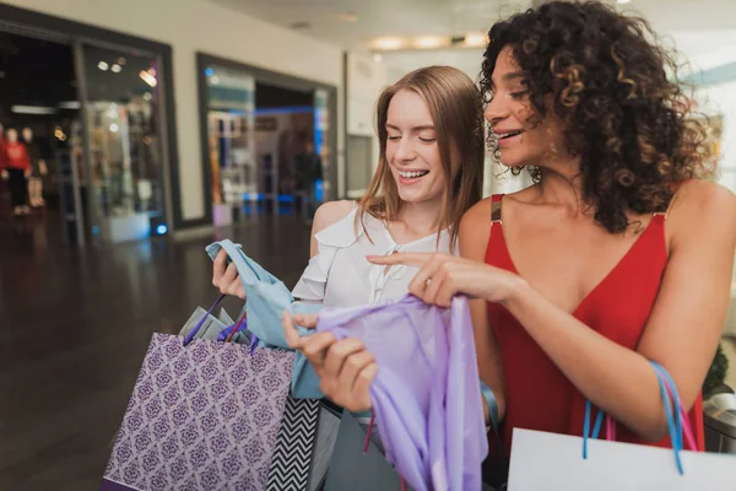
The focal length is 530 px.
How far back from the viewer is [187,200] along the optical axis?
852 centimetres

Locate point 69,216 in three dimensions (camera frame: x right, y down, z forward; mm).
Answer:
(-4385, -423, 7742)

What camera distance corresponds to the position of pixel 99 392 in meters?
3.02

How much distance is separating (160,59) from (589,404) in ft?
27.4

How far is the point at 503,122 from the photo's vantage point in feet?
3.22

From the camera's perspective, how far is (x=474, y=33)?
10922mm

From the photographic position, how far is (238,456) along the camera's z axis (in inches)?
40.4

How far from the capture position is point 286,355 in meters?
1.02

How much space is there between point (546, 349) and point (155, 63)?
836 centimetres

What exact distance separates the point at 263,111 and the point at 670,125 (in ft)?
46.0

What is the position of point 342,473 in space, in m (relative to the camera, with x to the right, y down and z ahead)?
(-0.05, 0.43, 1.00)

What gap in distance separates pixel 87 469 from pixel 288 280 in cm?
320

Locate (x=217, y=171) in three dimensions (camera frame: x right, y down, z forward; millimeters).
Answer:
(-2727, -1347, 9570)

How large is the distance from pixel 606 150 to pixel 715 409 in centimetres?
160

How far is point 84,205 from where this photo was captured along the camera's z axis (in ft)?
43.6

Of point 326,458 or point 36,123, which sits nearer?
point 326,458

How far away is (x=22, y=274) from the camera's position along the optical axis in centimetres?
591

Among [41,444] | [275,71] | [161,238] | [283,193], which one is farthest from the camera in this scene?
[283,193]

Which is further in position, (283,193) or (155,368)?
(283,193)

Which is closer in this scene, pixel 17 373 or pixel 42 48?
pixel 17 373

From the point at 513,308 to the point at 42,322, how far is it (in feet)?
14.7

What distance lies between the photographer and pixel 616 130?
867mm

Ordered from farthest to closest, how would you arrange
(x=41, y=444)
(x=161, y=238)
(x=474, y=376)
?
(x=161, y=238) > (x=41, y=444) > (x=474, y=376)
